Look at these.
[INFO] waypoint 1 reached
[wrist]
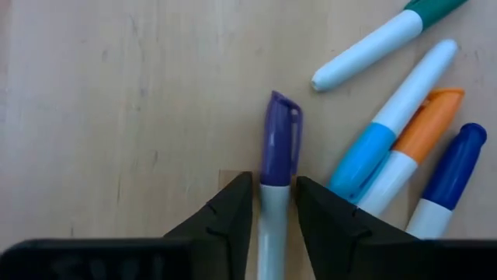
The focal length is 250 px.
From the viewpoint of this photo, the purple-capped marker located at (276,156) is 96mm away.
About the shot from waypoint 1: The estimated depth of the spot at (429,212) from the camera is 102mm.
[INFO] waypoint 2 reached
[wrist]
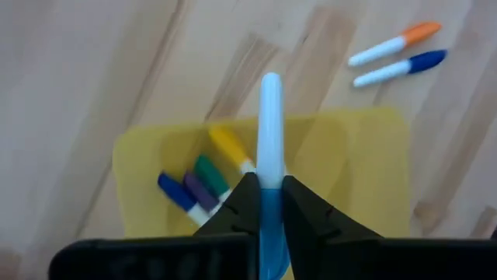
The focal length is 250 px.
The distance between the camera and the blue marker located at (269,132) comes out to 106mm.
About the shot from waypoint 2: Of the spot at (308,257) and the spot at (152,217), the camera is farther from the spot at (152,217).
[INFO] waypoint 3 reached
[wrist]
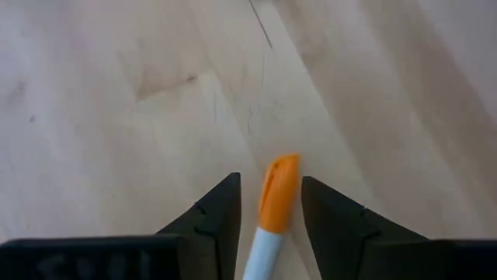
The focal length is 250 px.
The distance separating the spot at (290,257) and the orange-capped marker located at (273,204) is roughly 30mm.
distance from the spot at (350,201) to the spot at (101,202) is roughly 118mm
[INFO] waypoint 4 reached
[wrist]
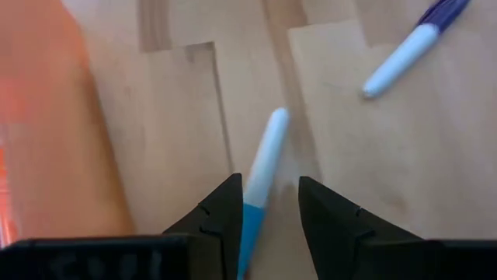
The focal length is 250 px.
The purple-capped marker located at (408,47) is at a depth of 135mm.
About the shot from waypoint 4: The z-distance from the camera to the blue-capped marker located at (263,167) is 122mm.
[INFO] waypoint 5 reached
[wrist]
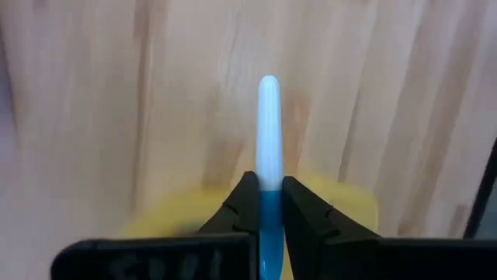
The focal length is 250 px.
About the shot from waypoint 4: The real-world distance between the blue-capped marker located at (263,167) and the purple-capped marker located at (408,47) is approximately 102mm.
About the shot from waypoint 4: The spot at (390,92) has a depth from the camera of 138mm.
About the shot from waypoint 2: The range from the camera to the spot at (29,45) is 187mm.
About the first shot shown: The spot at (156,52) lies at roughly 100mm from the camera.
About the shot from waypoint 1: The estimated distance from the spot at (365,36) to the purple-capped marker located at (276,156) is 64mm.
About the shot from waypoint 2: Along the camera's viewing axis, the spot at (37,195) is 200mm out.
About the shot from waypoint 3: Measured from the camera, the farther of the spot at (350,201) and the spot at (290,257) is the spot at (290,257).
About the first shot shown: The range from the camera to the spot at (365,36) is 106mm.
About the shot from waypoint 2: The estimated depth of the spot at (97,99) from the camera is 198mm.
